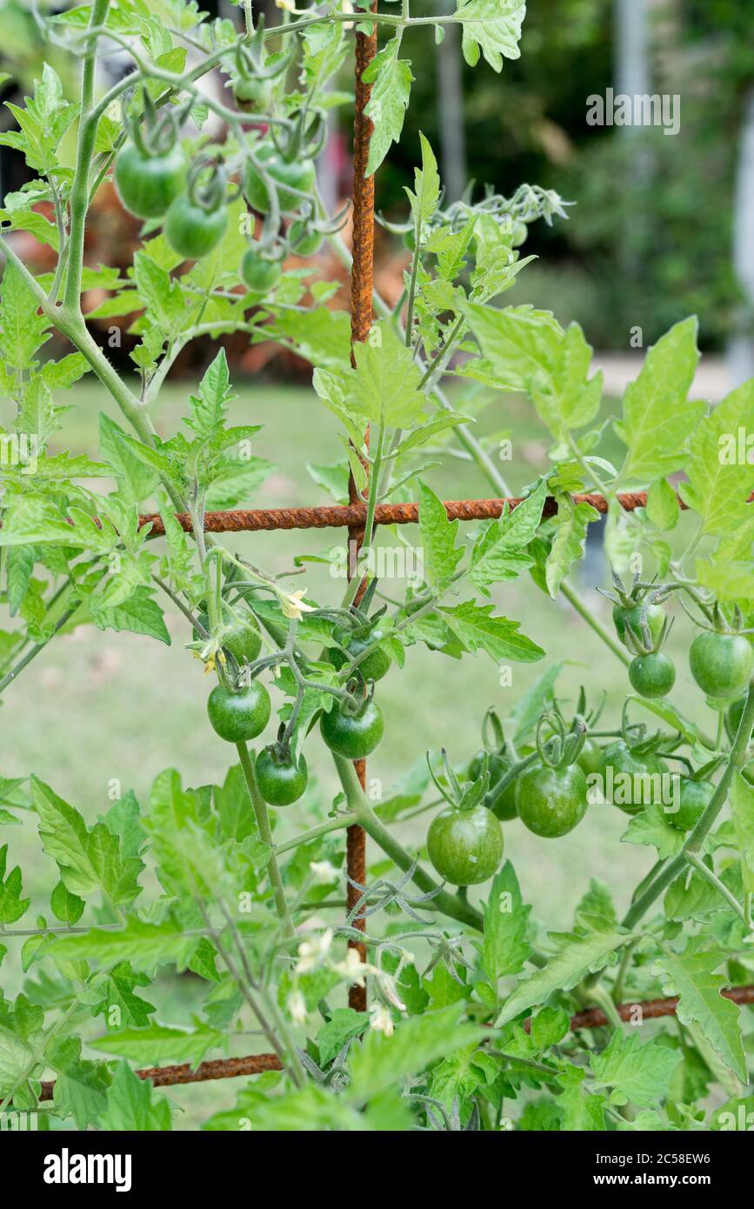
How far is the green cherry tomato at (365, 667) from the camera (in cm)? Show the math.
Endpoints: (345, 638), (375, 682)
Real size ≈ 2.0 cm
Size in pixels = sqrt((375 - 345)^2 + (682 - 638)^2) = 53 px
Focal length ≈ 2960 px
Depth = focal length * real size / size in pixels = 2960 * 2.0 / 53 = 111.7 cm
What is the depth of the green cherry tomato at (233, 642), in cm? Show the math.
Endpoints: (201, 613), (250, 663)
Real size ≈ 2.5 cm
Size in pixels = sqrt((250 - 201)^2 + (663 - 613)^2) = 70 px
Depth = focal length * real size / size in pixels = 2960 * 2.5 / 70 = 105.7 cm
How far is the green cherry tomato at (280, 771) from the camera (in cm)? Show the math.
Endpoints: (277, 743), (277, 808)
Real size ≈ 2.3 cm
Size in pixels = 808 - 743 = 65 px
Depth = focal length * real size / size in pixels = 2960 * 2.3 / 65 = 104.7 cm
